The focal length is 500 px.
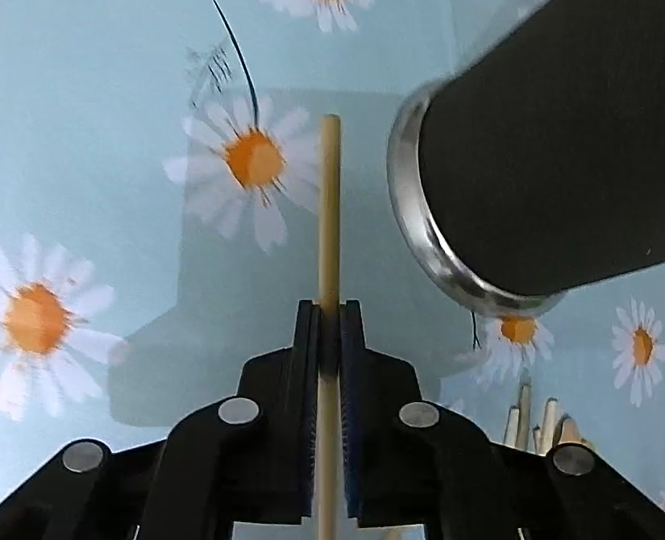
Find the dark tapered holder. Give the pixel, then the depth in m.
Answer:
(636, 105), 0.123 m

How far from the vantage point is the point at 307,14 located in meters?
0.214

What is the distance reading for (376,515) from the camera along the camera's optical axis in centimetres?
7.3

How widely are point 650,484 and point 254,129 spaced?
0.299 m

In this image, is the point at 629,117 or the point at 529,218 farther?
the point at 529,218

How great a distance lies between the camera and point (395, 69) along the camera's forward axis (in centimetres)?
22.6

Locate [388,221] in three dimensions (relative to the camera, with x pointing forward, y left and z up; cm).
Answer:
(20.8, -2.4, 2.0)

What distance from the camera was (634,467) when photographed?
236mm

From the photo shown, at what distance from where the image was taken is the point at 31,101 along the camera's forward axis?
16.1 centimetres

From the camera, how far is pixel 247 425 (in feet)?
0.259

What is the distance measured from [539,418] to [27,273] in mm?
225

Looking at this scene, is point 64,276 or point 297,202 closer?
point 64,276

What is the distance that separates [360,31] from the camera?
8.78 inches

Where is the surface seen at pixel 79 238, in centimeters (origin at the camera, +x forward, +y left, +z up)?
(16.2, 9.0, 0.9)

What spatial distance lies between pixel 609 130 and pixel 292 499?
13.7 cm

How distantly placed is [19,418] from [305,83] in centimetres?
17.8

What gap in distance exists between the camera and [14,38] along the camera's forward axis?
0.161 metres
